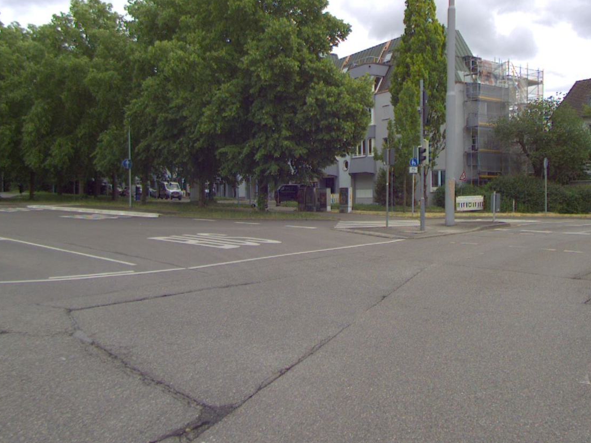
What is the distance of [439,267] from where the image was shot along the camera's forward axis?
10.3 metres

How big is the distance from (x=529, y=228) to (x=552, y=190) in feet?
68.5

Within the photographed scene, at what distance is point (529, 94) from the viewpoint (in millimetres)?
45077

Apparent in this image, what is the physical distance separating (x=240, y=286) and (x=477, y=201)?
32.7m

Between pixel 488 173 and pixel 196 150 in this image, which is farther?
pixel 488 173

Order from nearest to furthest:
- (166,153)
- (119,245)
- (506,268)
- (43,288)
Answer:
(43,288) < (506,268) < (119,245) < (166,153)

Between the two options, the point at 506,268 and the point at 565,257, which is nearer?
the point at 506,268

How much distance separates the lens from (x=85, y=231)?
17745mm

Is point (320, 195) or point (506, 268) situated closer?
point (506, 268)

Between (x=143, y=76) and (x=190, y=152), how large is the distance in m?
6.69

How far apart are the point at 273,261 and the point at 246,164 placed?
50.7 feet

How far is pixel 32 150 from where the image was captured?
4060 centimetres

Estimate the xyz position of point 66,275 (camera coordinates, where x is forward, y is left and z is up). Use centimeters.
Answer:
(934, 403, -90)

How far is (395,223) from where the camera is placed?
2077 cm

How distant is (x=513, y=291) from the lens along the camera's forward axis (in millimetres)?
7885

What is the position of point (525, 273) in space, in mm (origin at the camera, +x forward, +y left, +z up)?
(9603, -4179, -904)

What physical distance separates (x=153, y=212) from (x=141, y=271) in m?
18.1

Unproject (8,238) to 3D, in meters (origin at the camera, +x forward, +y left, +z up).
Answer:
(15.90, 8.61, -0.47)

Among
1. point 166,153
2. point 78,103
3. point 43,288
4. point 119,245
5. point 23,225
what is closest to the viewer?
point 43,288

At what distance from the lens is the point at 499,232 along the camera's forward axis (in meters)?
17.3

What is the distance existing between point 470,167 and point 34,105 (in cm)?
3491

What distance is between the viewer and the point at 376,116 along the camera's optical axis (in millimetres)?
46473

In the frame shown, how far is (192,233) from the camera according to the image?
17.2 metres
